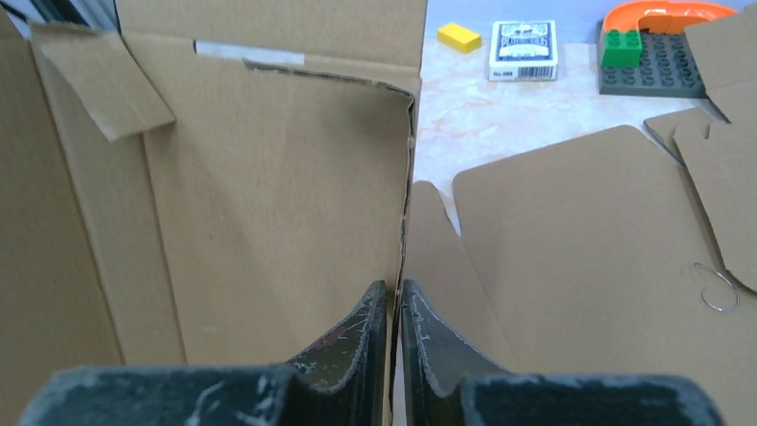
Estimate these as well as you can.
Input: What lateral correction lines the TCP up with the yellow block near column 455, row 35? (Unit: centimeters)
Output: right: 6.1 cm
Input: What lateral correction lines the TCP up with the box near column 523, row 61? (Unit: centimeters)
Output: right: 12.0 cm
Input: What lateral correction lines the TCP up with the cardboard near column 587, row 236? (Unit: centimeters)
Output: right: 13.0 cm
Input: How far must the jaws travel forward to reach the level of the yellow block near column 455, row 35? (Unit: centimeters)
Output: about 39.1 cm
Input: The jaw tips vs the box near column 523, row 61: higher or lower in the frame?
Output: lower
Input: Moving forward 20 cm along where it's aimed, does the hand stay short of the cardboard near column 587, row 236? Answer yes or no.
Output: no
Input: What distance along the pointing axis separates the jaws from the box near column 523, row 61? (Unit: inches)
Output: about 12.2 in
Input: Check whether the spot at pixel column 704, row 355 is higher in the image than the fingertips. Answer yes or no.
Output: no
